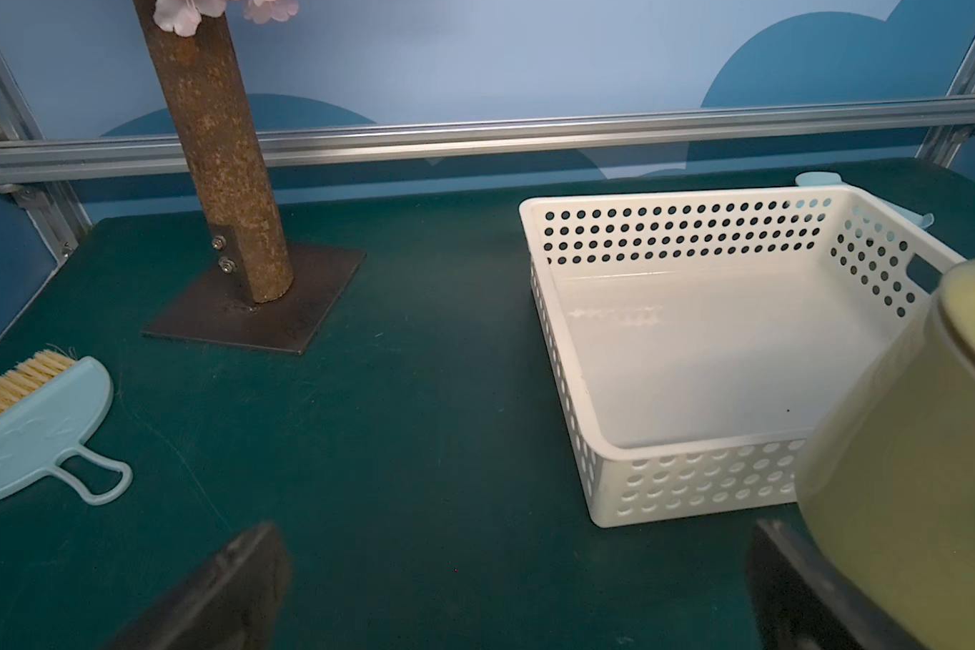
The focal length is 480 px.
From where the picture was taken, the basket @ (679, 233) is about 46.1 cm away.
Judging by eye, the brush @ (11, 447) is 30.7 cm from the camera.
Centering the tool tip on the brush @ (11, 447) calls for a sideways translation of 32.6 cm left.
